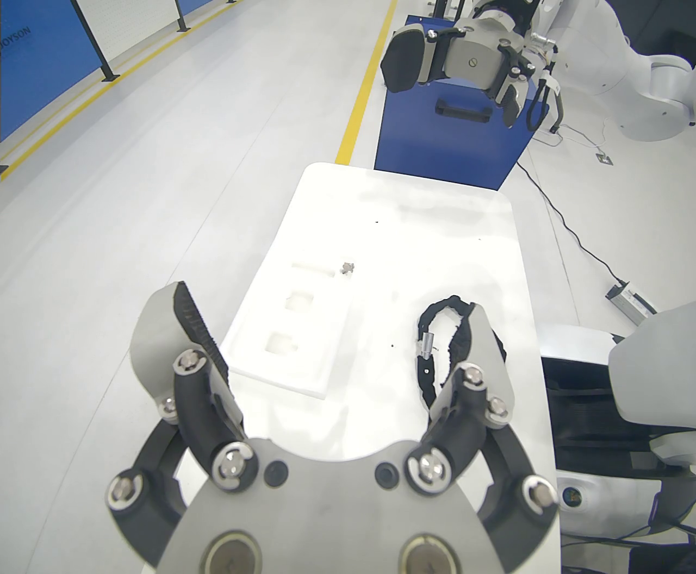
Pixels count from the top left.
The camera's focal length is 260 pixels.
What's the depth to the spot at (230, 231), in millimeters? 1410 mm.
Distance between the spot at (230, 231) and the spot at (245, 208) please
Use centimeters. 18.2 cm.
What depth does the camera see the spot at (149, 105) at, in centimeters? 209.2 cm.
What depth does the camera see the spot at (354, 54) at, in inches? 103.5 in.
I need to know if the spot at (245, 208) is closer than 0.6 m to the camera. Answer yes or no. No.
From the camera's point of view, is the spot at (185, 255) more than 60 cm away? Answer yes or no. Yes.
